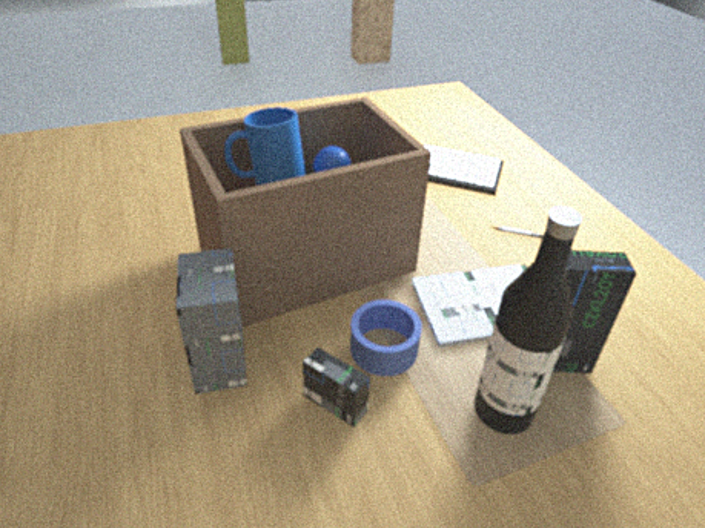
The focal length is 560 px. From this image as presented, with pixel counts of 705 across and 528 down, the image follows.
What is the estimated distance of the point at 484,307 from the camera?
0.838 meters

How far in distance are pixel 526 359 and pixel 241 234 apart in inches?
14.52

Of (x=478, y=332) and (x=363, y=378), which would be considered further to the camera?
(x=478, y=332)

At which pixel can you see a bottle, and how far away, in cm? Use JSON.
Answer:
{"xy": [529, 332], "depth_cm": 57.6}

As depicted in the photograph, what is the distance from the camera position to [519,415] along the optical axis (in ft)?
2.178

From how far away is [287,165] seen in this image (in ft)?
2.629

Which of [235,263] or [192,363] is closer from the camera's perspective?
[192,363]

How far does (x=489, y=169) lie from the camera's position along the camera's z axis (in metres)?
1.133

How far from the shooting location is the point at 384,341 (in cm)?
79.9

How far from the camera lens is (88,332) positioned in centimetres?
79.8

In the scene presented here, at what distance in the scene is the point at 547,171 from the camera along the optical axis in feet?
3.833

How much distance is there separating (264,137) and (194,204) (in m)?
0.174

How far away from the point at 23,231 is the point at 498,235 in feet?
2.677

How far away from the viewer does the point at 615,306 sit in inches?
26.70

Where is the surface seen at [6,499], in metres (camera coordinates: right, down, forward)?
(-0.364, 0.248, 0.620)

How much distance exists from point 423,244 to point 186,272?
436mm

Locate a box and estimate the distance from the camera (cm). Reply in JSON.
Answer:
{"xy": [211, 320], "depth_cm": 64.7}

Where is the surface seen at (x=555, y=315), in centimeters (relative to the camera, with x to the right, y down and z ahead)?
(20.5, 5.1, 56.4)

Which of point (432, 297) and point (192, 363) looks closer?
point (192, 363)
